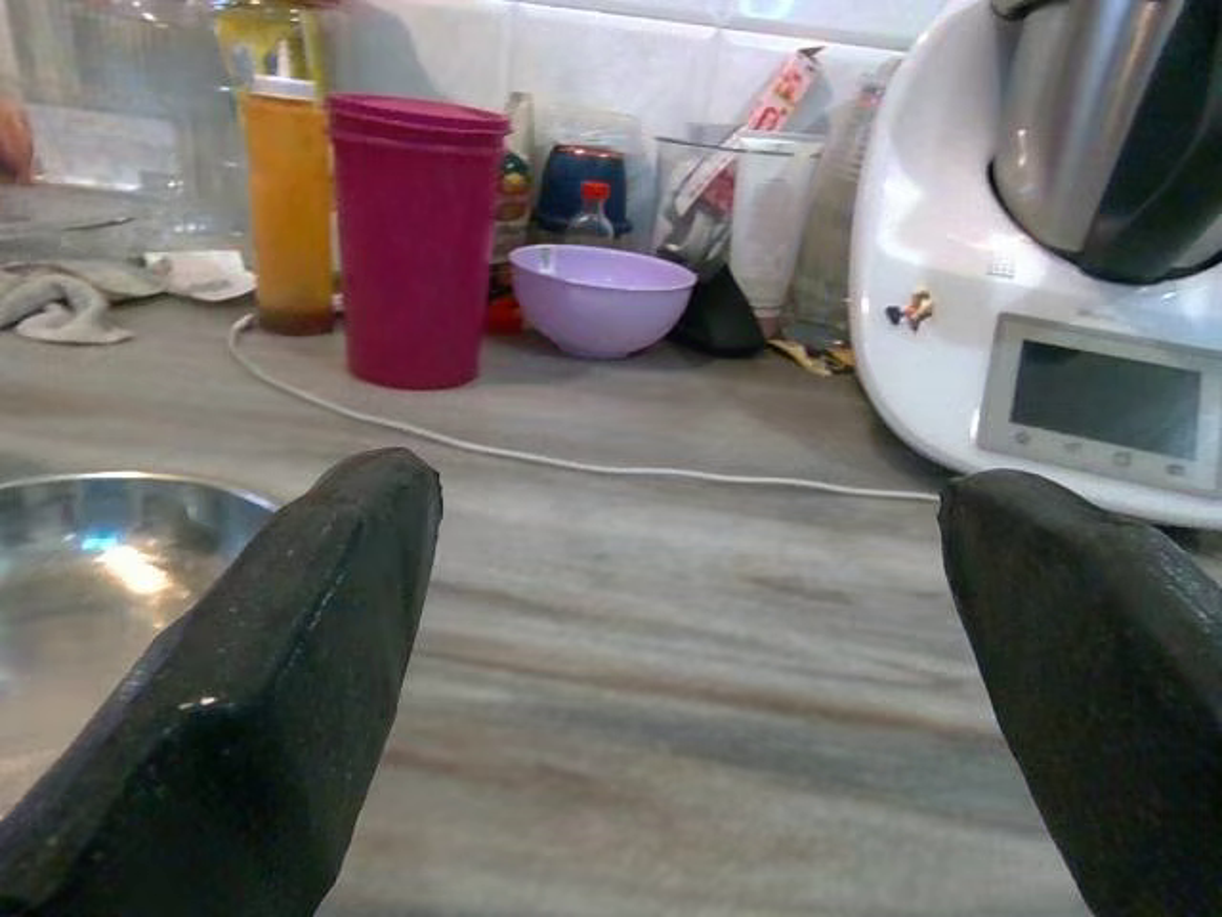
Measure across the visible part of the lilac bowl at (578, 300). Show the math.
Physical size ≈ 11.8 cm
Endpoints: (516, 295), (683, 311)
Size in pixels = sqrt((683 - 516)^2 + (311 - 295)^2) = 168 px
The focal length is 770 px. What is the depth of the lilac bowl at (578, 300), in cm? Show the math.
Distance = focal length * physical size / size in pixels = 770 * 11.8 / 168 = 54.1 cm
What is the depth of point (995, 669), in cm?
8.9
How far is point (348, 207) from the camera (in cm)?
43.1
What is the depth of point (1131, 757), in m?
0.065
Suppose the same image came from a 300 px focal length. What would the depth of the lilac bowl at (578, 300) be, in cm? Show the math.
Distance = focal length * physical size / size in pixels = 300 * 11.8 / 168 = 21.1 cm
